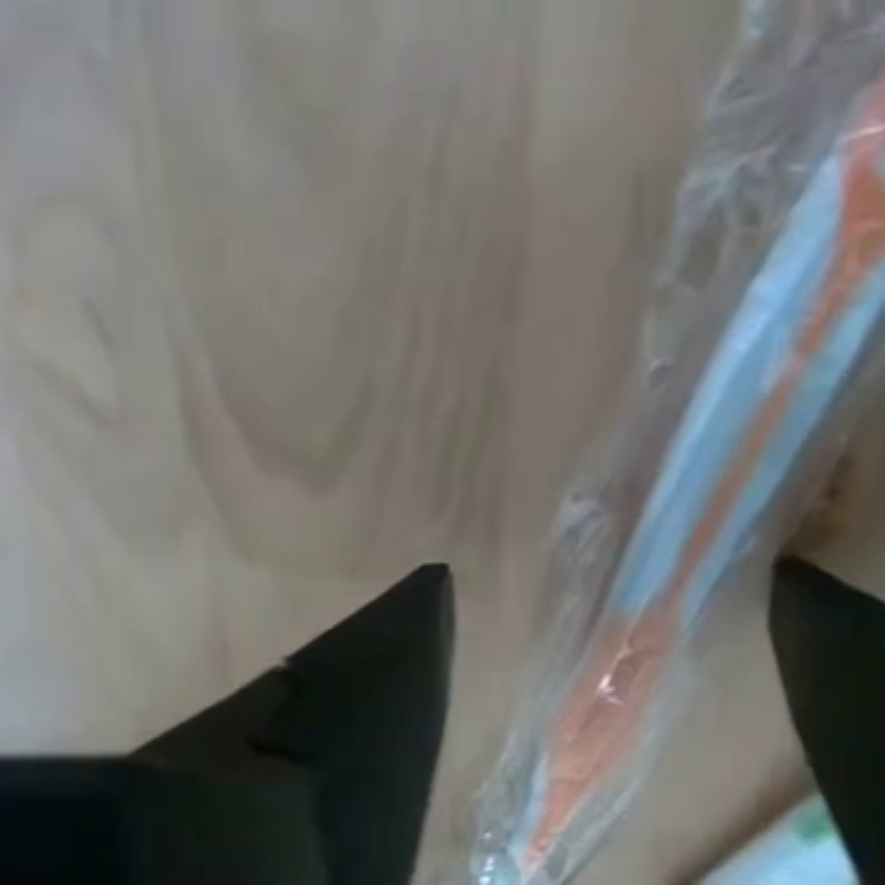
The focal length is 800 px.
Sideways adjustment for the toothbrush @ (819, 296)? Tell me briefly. Measured left/right from the fingertips, the toothbrush @ (819, 296) sits 2.2 centimetres right.
